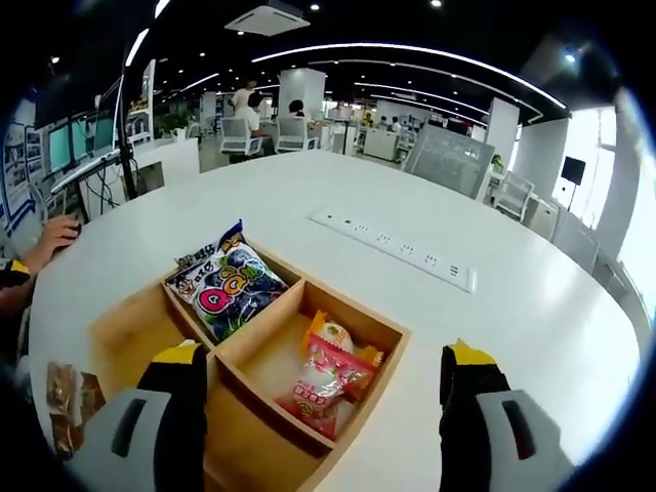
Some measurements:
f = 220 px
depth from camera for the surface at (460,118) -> 164.7 inches
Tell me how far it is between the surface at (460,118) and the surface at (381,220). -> 249.6 inches
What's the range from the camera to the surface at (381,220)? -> 15.5 inches
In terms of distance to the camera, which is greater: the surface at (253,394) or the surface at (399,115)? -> the surface at (399,115)
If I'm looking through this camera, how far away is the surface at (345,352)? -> 5.4 inches
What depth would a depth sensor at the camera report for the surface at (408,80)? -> 158.5 inches
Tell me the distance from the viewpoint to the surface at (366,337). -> 6.6 inches
